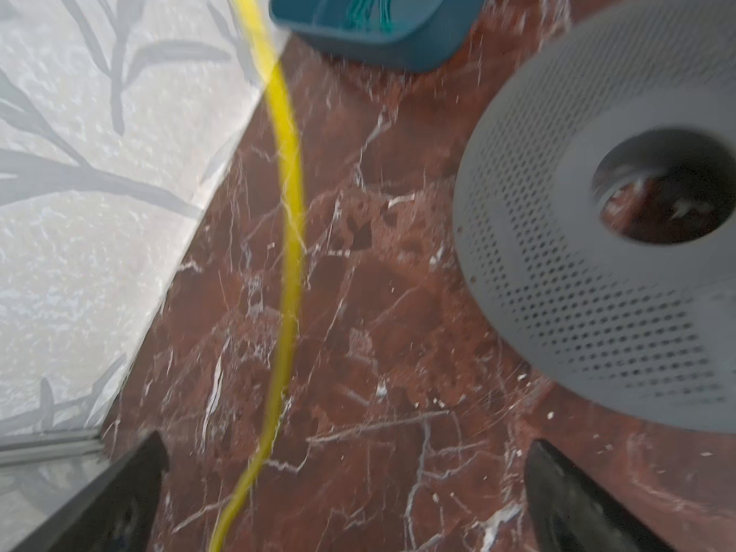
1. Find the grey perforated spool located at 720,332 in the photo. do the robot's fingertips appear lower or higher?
lower
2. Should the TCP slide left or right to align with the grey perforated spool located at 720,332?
right
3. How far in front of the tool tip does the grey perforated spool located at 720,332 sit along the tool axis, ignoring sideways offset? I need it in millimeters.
roughly 59 millimeters
